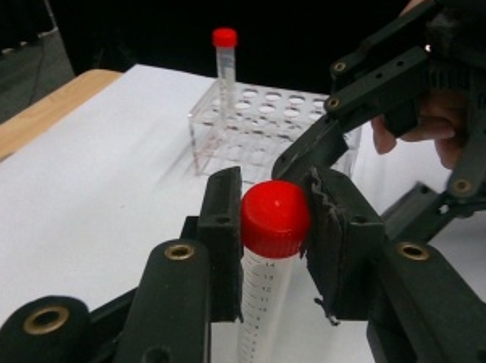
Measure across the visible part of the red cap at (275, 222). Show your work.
Real size ≈ 2.1 cm
Edges: (275, 181), (275, 257)
Size in pixels = 257 − 181 = 76 px
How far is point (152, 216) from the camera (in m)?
0.327
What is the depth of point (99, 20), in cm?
127.2
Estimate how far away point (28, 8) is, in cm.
205.6
